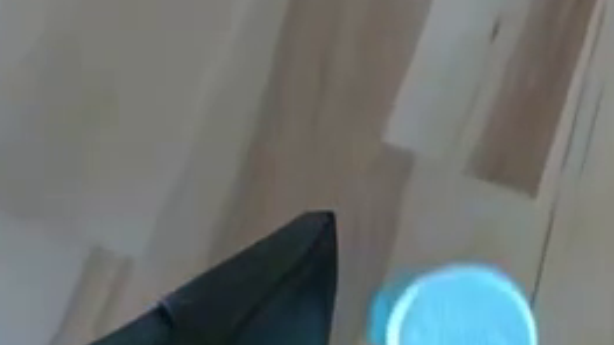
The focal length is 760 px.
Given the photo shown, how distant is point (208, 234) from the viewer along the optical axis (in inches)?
8.05

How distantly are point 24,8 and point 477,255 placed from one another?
0.440 ft

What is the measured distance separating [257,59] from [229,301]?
13.5 cm

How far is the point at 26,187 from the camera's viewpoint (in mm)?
205

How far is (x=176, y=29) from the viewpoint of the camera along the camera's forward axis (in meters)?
0.208

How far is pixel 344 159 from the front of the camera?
8.12 inches

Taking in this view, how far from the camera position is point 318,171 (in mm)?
206

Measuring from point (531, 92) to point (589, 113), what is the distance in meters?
0.019

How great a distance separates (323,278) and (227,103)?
11.5 cm

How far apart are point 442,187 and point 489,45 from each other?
0.141ft

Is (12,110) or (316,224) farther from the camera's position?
(12,110)

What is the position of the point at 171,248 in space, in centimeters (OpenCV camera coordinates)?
(-3.3, 1.9, 20.4)

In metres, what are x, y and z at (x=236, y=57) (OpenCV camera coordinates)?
(-0.018, -0.031, 0.208)

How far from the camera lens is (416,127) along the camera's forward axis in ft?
0.679

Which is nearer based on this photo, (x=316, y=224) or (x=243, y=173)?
(x=316, y=224)

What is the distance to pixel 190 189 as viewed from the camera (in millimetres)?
205

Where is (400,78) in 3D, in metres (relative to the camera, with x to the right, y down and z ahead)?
(0.026, -0.026, 0.208)

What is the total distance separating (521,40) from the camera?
20.9 cm

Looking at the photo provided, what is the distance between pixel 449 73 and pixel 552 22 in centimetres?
3.5

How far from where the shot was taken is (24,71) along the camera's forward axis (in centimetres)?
20.7

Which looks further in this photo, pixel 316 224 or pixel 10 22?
pixel 10 22
